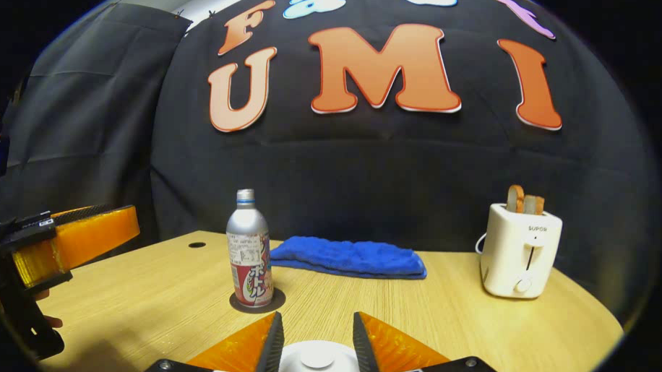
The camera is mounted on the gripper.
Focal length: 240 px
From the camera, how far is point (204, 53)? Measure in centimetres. 74.7 centimetres
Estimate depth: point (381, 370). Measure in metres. 0.066 metres
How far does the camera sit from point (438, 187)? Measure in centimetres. 51.4 centimetres
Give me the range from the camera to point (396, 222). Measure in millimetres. 562 millimetres
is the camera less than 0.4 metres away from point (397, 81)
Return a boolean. false
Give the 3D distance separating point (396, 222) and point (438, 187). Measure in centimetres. 14.5 centimetres
